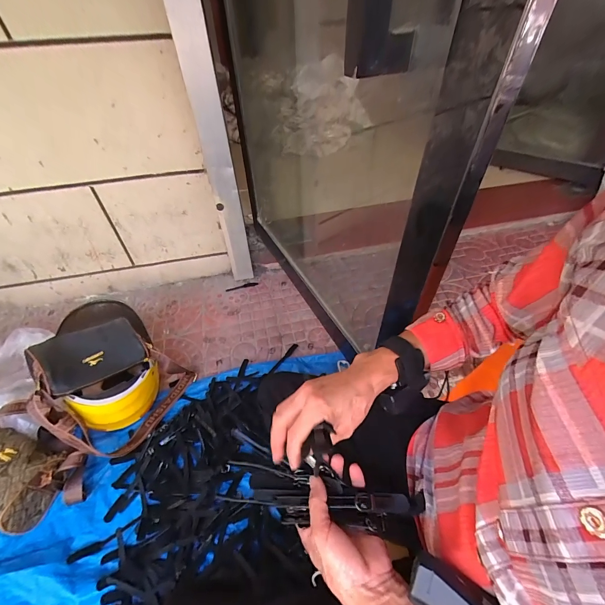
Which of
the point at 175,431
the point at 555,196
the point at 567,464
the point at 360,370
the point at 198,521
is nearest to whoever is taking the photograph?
the point at 567,464

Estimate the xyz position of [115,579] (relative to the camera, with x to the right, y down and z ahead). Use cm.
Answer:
(-36.7, 54.4, 58.0)

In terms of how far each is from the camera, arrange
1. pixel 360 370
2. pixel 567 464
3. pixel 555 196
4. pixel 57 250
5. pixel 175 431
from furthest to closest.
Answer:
pixel 555 196 > pixel 57 250 > pixel 175 431 > pixel 360 370 > pixel 567 464

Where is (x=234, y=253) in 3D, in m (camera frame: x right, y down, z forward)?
(-0.248, -0.178, 1.082)

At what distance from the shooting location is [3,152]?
0.77 meters

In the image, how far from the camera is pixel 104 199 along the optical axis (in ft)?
2.98

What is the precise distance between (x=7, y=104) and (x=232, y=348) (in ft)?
2.69

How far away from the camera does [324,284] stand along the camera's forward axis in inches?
47.15

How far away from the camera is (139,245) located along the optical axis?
3.390ft

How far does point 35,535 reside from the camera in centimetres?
64.7

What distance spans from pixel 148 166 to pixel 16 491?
840 mm

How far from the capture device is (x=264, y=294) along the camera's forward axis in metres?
1.14

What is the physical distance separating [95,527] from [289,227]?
1172 millimetres

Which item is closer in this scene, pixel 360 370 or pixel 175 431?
pixel 360 370

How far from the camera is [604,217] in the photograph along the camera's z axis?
195 millimetres

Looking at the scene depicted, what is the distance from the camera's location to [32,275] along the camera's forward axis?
102.6 cm

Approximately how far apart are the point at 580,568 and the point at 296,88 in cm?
251.1

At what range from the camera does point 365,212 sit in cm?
149.6

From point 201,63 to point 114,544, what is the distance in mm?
1102

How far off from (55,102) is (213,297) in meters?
0.67

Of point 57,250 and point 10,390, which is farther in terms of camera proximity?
point 57,250

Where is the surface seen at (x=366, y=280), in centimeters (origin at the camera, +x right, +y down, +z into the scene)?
(26.9, -9.4, 123.7)

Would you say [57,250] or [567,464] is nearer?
[567,464]
